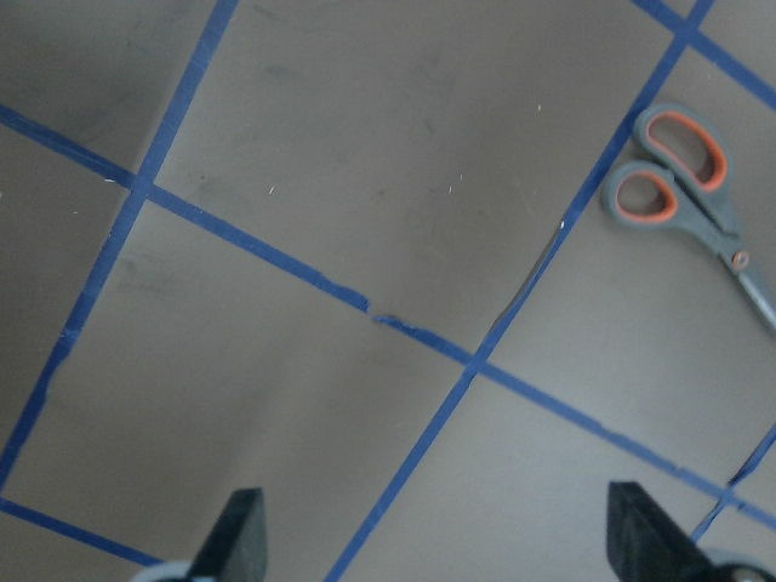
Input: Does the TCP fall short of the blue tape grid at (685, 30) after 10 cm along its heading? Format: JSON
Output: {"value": true}
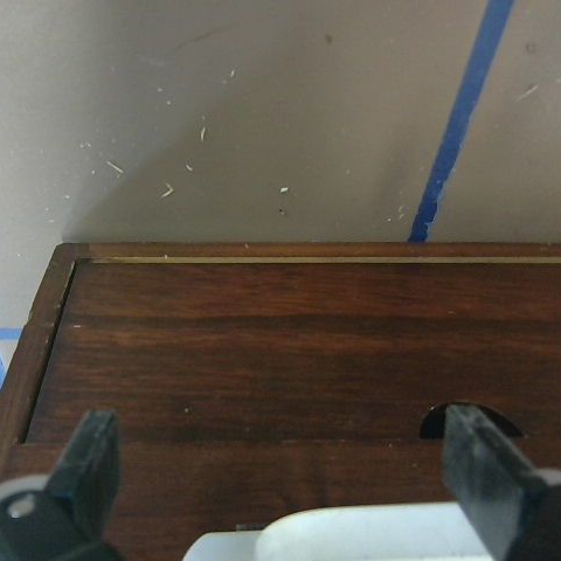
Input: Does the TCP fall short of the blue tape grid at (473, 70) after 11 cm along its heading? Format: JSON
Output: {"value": false}
